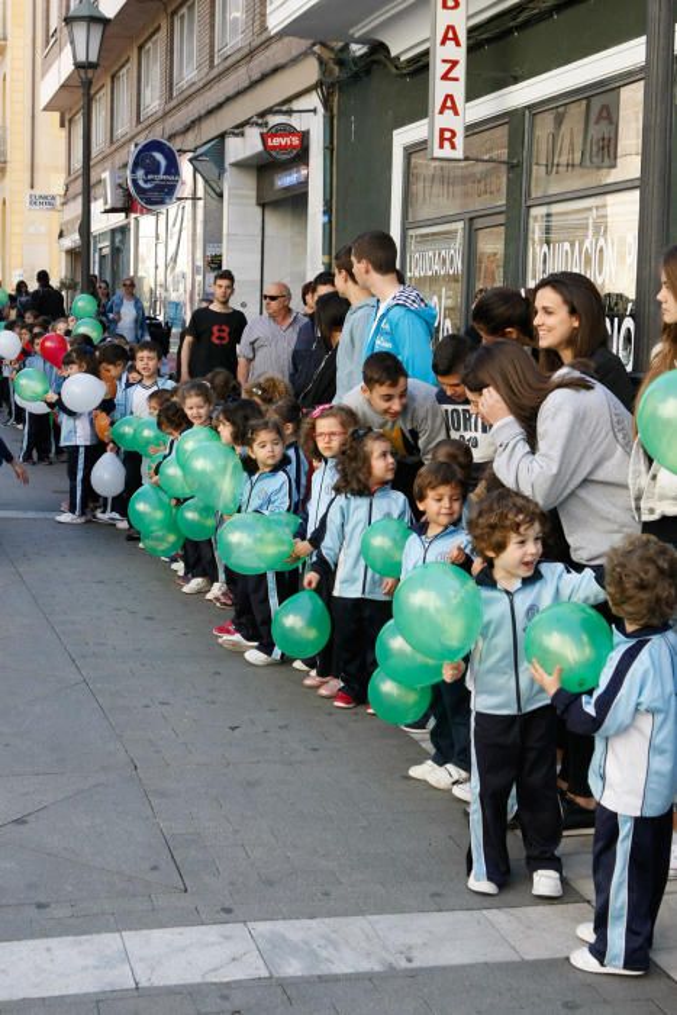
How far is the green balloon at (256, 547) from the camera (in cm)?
687.9
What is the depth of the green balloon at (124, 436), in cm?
1067.2
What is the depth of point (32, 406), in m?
12.453
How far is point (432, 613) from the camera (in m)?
4.564
